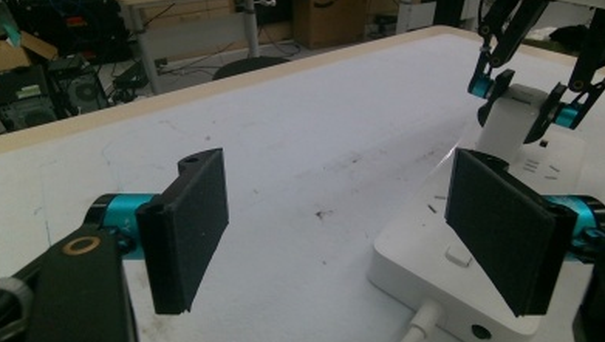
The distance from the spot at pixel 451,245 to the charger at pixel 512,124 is 0.103 metres.
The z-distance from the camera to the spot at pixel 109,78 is 2.233 metres.
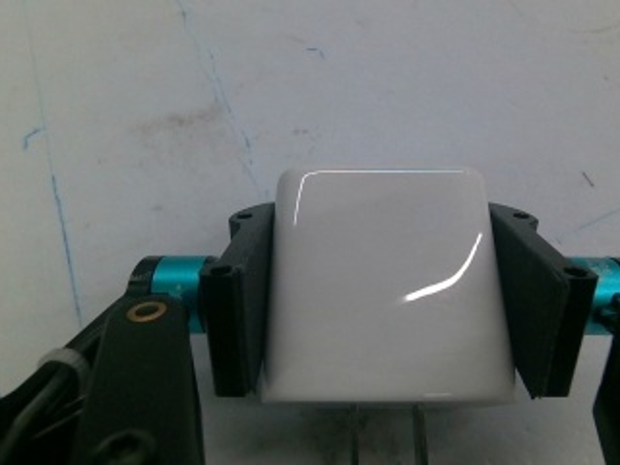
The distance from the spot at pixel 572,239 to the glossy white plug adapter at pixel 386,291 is 0.066 metres.
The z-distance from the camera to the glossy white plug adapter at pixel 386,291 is 0.081 metres.
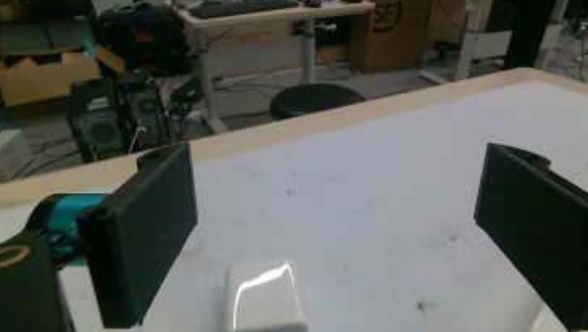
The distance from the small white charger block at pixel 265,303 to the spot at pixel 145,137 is 1.531 metres.
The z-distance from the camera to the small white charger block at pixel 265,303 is 0.206 metres.
